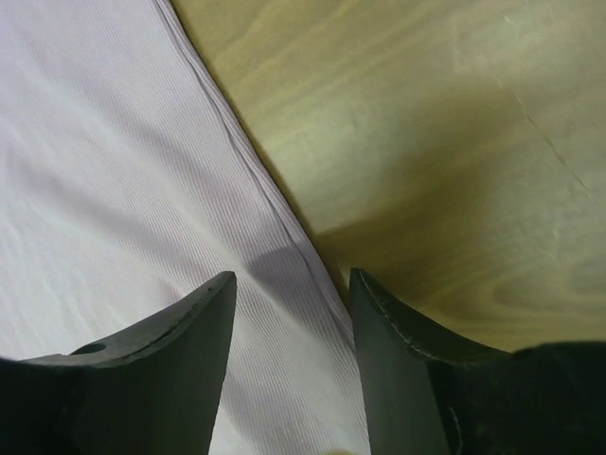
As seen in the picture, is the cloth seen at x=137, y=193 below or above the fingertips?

In the picture, the cloth seen at x=137, y=193 is above the fingertips.

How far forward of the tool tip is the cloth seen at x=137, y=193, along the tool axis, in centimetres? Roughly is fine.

Roughly 5 cm ahead of the tips.

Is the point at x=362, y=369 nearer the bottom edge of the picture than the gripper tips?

Yes.

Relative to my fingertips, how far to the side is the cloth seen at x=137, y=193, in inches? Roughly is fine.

Should be 3 in left.

